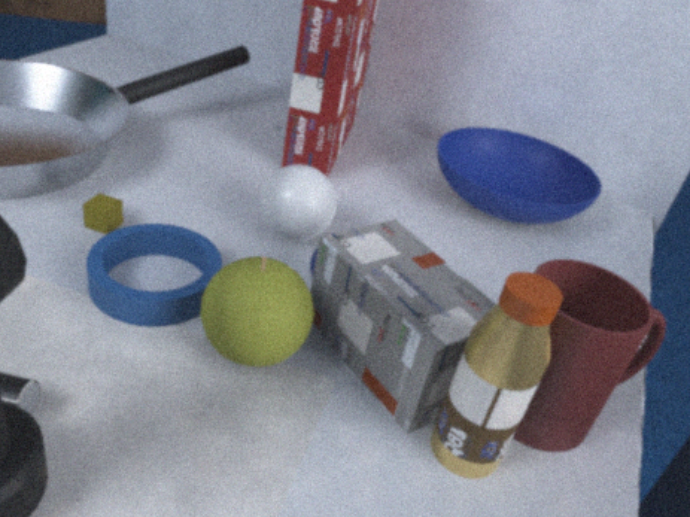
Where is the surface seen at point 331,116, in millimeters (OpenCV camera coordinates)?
(-13, -141, 635)

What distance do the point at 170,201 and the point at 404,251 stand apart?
0.251 meters

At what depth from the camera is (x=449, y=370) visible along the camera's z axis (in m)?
0.394

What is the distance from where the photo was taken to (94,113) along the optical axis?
0.671 meters

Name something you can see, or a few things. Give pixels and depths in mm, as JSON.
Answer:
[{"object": "mug", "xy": [587, 352], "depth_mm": 372}, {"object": "block", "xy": [103, 213], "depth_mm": 519}, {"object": "bottle", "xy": [497, 377], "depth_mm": 346}]

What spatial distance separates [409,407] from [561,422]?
96mm

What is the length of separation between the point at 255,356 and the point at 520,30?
19.83 inches

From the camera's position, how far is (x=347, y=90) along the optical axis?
66.0 centimetres

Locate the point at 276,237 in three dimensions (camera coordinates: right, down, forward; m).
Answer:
(-0.061, -0.019, 0.571)

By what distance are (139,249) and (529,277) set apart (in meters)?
0.310

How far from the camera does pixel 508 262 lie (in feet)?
1.981

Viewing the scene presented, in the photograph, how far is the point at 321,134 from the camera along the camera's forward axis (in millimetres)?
647

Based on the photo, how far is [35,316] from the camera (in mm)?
439

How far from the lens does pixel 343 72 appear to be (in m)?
0.608

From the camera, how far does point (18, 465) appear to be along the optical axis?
0.308 m
